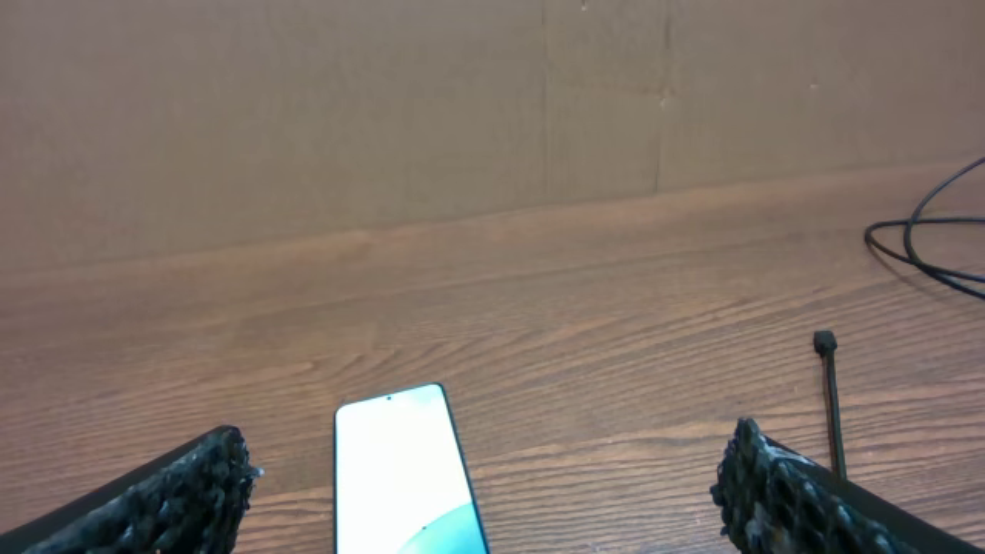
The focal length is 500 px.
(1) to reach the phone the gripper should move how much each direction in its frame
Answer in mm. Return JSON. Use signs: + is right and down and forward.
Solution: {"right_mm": -47, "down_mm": 155, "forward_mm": 119}
